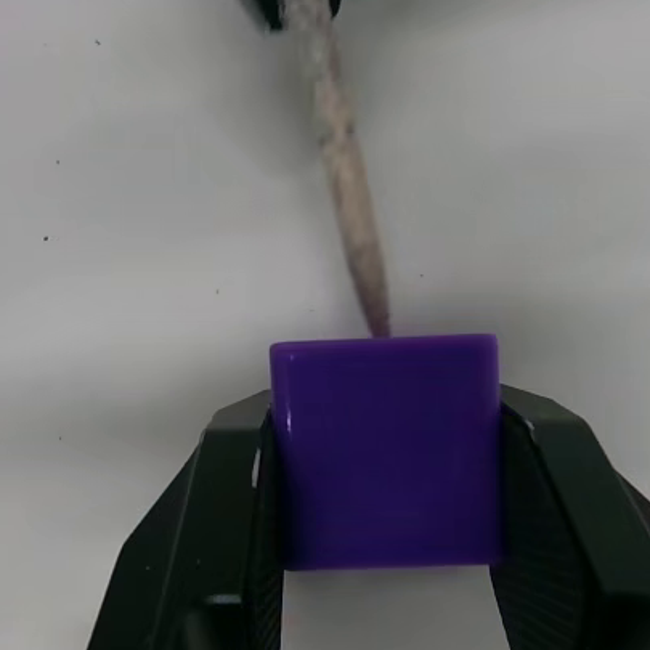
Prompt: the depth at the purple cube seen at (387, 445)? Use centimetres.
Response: 7.8 centimetres

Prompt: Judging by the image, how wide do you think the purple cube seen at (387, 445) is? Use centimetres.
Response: 2.7 centimetres

